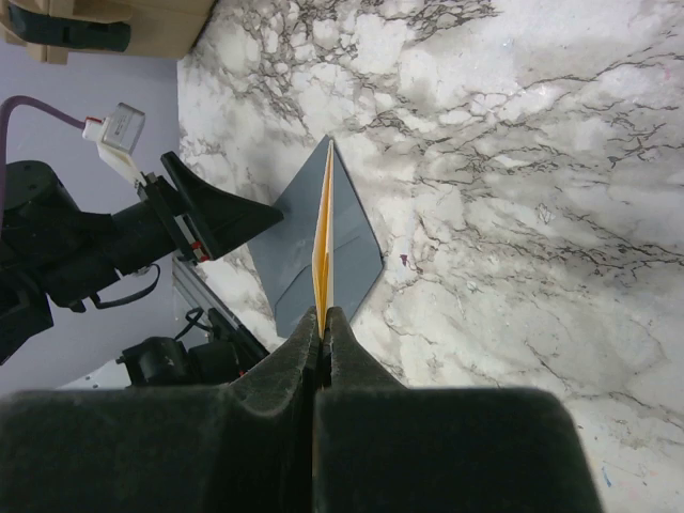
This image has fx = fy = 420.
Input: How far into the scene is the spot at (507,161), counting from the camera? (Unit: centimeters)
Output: 24.6 cm or so.
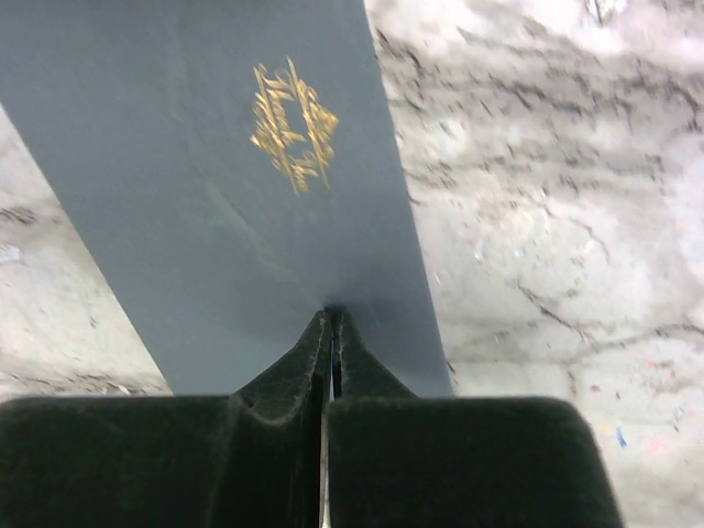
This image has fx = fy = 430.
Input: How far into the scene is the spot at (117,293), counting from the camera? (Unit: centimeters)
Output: 16.0 cm or so.
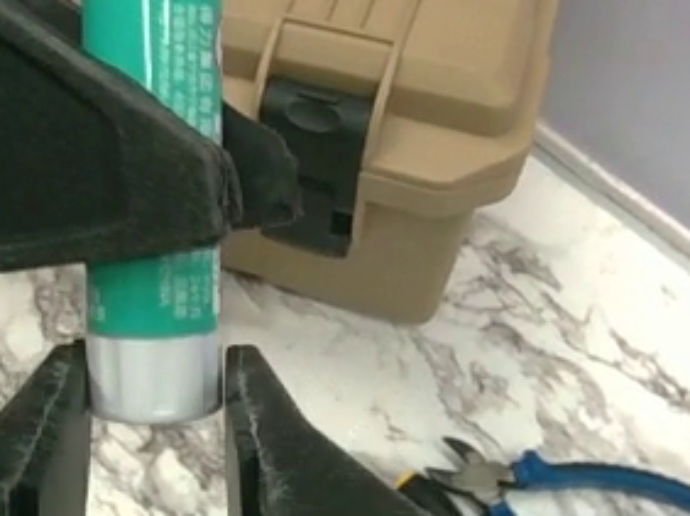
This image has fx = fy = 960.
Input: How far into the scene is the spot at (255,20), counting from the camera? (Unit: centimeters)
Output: 44.2 cm or so.
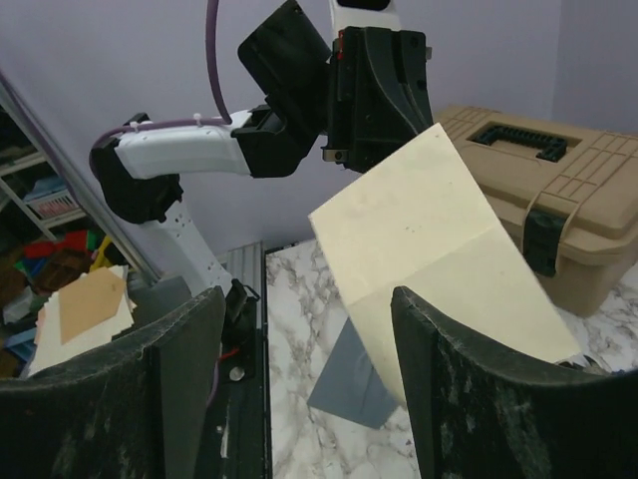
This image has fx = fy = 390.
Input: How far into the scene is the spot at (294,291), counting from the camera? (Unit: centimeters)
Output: 86.0 cm or so.
